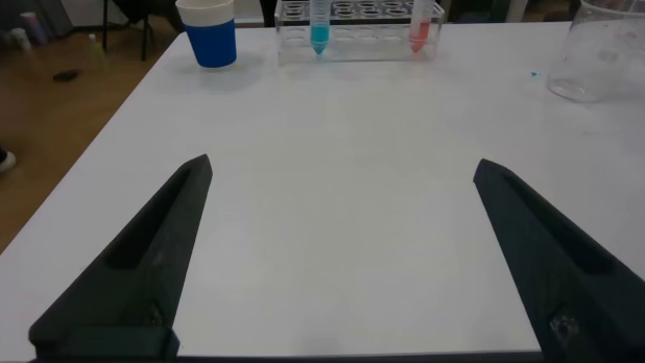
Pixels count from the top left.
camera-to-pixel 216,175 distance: 0.330 m.
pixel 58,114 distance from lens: 1.754 m.
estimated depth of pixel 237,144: 0.367 m.
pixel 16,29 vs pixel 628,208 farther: Pixel 16,29.
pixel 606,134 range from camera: 0.379 m.
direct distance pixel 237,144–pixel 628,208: 0.373 m.
